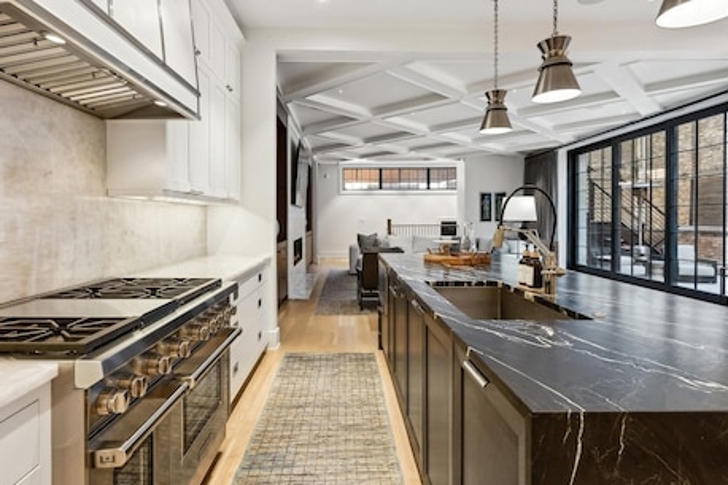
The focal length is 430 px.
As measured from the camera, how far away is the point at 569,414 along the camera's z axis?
85 cm

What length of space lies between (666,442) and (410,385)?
4.97 feet

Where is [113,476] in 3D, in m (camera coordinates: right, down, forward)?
(-0.66, 0.61, 1.16)

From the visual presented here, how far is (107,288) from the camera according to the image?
1906 millimetres

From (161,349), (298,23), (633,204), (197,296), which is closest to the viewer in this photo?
(161,349)

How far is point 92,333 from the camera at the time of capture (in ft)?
3.86

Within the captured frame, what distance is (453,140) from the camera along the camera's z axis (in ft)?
28.0

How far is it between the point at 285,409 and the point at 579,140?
7.88m

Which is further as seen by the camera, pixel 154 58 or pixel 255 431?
pixel 255 431

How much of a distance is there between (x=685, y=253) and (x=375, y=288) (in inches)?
170

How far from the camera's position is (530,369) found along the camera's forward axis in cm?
105

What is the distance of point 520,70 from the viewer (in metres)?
4.80

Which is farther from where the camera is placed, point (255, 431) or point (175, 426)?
point (255, 431)

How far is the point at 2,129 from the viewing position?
4.98 ft

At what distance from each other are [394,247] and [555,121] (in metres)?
3.28

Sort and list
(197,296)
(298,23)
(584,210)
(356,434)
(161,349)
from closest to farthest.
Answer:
1. (161,349)
2. (197,296)
3. (356,434)
4. (298,23)
5. (584,210)

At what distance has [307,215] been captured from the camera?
10166 mm

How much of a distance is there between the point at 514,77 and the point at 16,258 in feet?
16.1

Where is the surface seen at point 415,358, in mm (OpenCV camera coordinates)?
(237, 539, 2113)

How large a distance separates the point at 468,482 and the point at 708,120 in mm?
6538

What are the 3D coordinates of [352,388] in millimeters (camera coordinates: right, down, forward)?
(-96, 1036, 3206)

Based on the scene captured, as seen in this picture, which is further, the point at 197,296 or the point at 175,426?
the point at 197,296

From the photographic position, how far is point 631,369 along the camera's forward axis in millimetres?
1067
